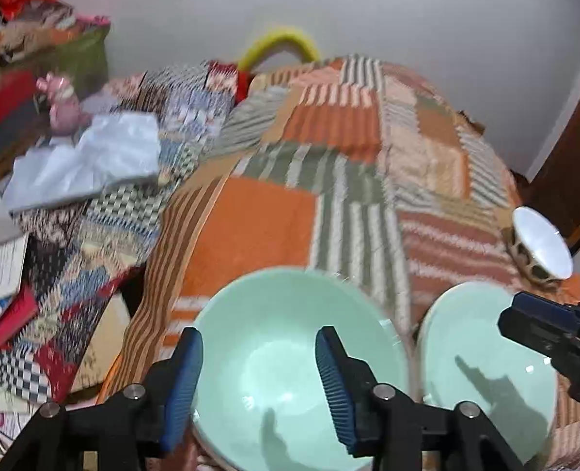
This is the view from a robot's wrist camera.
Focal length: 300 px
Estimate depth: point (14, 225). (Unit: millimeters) I'd estimate 363 millimeters.
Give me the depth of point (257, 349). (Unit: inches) 7.9 inches or so.
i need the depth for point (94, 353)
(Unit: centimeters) That's 30.5 centimeters.
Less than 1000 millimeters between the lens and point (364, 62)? yes
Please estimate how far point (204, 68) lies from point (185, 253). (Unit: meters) My estimate is 0.854 meters.
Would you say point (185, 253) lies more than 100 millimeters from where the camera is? yes
